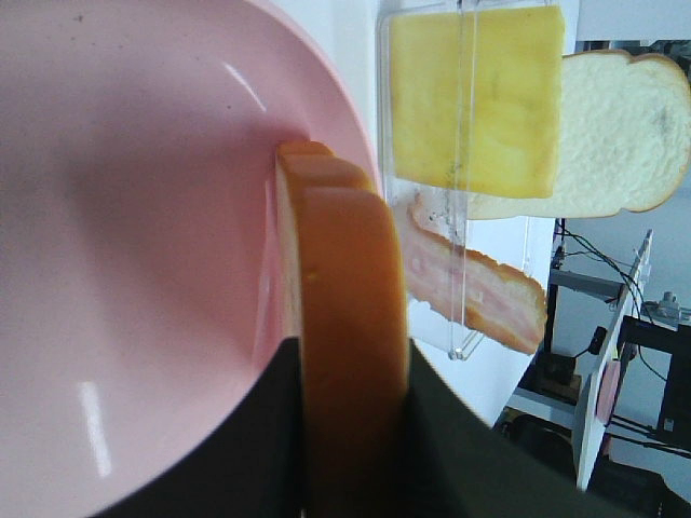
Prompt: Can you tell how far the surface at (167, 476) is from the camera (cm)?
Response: 6.8 cm.

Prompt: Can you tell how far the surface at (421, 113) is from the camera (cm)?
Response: 26.1 cm.

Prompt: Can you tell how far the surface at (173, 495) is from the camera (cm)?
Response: 6.3 cm.

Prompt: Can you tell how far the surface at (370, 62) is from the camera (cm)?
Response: 26.1 cm.

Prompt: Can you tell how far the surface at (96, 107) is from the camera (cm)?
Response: 14.5 cm.

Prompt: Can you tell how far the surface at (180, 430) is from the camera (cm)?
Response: 19.2 cm.

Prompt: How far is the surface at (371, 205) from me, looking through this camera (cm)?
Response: 10.1 cm.

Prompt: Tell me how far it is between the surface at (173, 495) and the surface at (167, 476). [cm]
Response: 0.6 cm.

